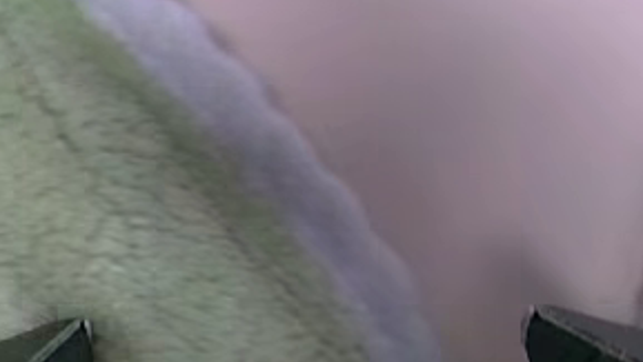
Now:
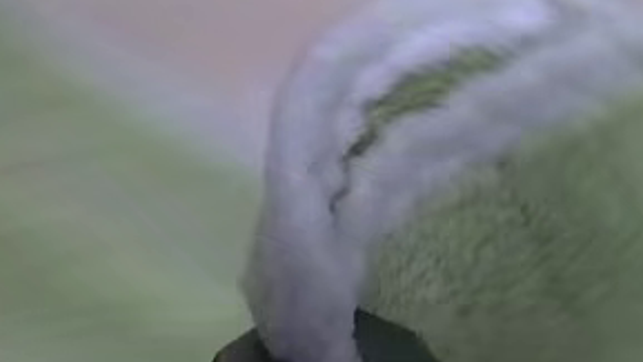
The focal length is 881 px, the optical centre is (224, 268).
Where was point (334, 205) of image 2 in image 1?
moved
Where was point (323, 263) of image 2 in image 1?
moved
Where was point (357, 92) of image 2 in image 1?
moved
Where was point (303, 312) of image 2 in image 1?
moved
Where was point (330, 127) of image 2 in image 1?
moved
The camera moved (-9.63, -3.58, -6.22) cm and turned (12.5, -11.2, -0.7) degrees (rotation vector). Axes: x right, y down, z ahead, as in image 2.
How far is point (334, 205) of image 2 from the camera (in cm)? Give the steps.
Match in image 1: it moved, so can't triangulate
Estimated depth ≈ 8.2 cm
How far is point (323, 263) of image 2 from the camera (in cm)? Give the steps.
Match in image 1: it moved, so can't triangulate
Estimated depth ≈ 8.0 cm
